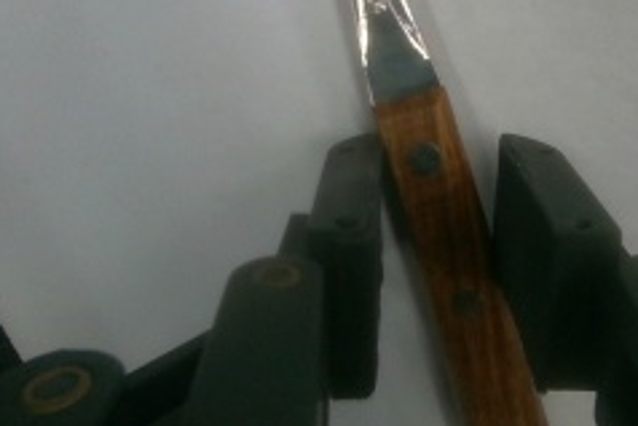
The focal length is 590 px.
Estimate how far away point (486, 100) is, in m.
0.11
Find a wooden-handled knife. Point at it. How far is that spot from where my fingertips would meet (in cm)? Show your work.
Where the fingertips would meet: pixel (433, 176), depth ≈ 11.2 cm
Wooden-handled knife: pixel (489, 373), depth ≈ 9.2 cm
Forward = object depth - fingertip depth = 9.2 - 11.2 = -2.0 cm
Right of the fingertips ≈ 0.7 cm
Down from the fingertips ≈ 3.0 cm
Distance = √(forward² + right² + down²) = √((-2.0)² + 0.7² + 3.0²) = 3.7 cm
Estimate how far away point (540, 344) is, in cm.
7.4
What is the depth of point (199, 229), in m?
0.11
